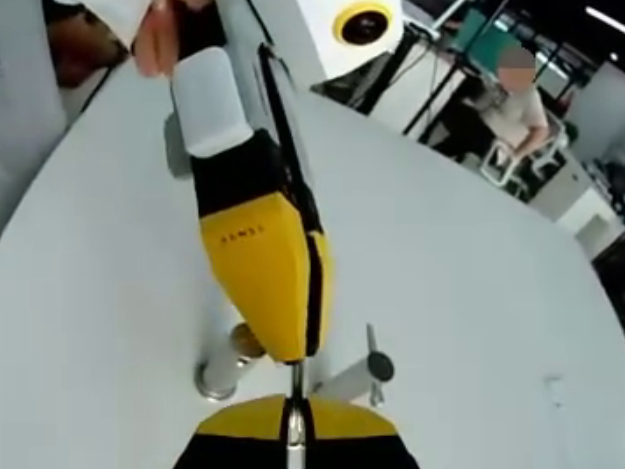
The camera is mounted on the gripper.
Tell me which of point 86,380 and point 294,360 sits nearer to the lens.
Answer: Point 294,360.
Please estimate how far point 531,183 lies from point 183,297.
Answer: ~3779 millimetres.
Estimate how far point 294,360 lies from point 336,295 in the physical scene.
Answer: ~195 millimetres.
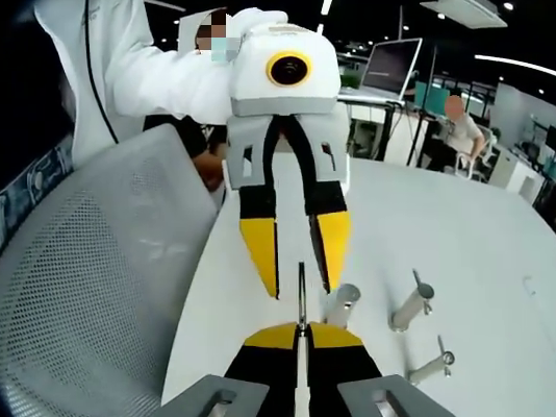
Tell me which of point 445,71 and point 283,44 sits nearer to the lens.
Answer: Point 283,44.
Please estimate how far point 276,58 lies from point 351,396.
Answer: ~158 millimetres.
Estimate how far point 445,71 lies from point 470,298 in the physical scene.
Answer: ~1956 millimetres.
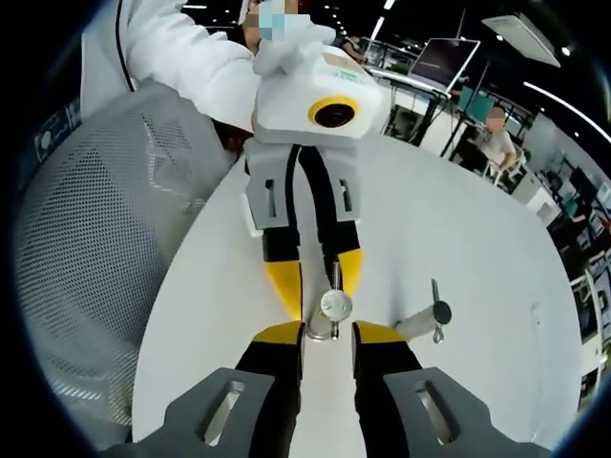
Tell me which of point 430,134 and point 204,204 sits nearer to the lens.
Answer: Point 204,204.
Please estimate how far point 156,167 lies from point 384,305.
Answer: ~298 millimetres.
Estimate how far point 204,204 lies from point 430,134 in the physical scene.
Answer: ~2103 millimetres.
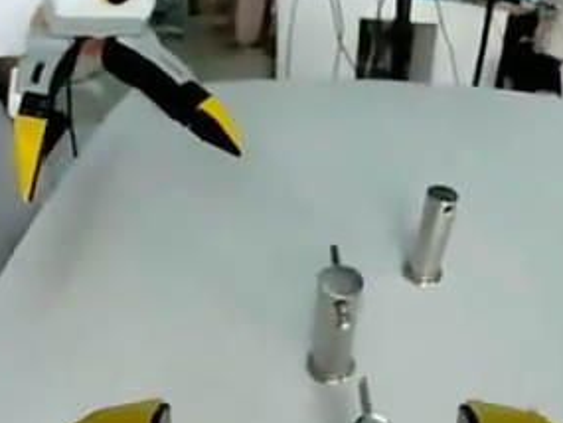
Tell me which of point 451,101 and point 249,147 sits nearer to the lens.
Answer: Point 249,147.
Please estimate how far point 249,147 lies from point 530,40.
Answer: ~2224 millimetres.
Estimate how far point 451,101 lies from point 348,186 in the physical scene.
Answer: ~286 millimetres.
